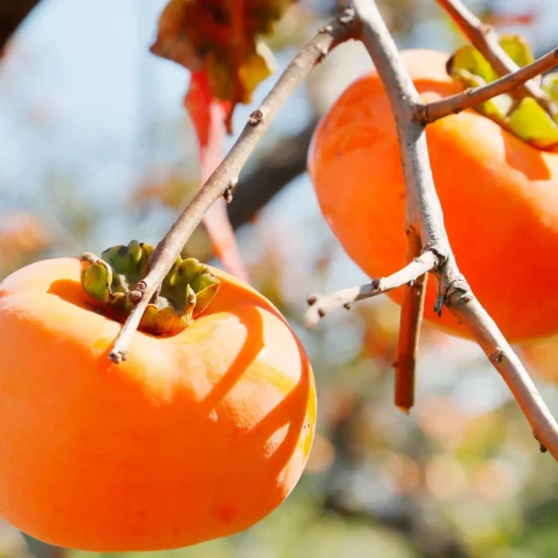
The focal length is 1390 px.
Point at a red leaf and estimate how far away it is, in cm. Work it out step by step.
Location: (209, 161)
Edges: (200, 72), (231, 272)
Apparent span = √((231 - 200)² + (272 - 72)²) = 202 px
Real span ≈ 5.8 cm
Depth = focal length × real span / apparent span = 1390 × 5.8 / 202 = 39.9 cm
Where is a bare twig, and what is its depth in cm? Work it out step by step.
Location: (226, 172)
Edges: (109, 357), (345, 12)
Apparent span = √((345 - 109)² + (357 - 12)²) = 418 px
Real span ≈ 8.0 cm
Depth = focal length × real span / apparent span = 1390 × 8.0 / 418 = 26.6 cm
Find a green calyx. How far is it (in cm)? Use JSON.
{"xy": [529, 110], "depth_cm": 34.5}
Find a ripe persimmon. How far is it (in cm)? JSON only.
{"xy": [129, 413], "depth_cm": 26.4}
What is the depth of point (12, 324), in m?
0.27
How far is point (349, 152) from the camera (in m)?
0.34
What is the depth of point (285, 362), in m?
0.28
